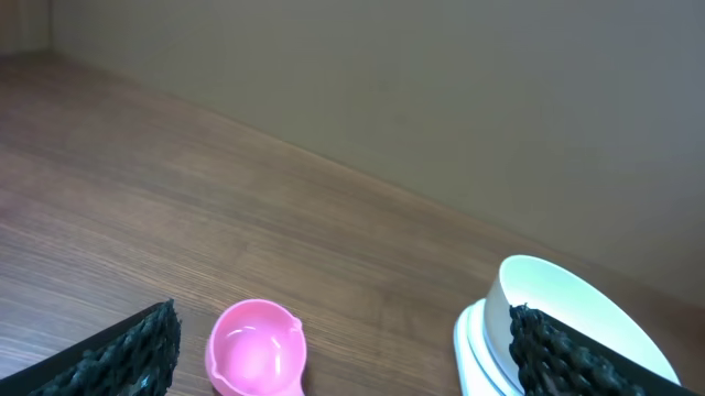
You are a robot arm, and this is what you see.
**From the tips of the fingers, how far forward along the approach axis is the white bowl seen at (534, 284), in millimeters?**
240 mm

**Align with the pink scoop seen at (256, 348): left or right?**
left

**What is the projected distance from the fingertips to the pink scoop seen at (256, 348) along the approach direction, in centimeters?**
13.3 cm

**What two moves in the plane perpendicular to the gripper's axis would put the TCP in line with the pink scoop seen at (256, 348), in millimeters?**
left: 78 mm / down: 161 mm

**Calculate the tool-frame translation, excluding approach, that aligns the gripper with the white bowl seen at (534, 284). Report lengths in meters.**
right: 0.200 m / down: 0.185 m

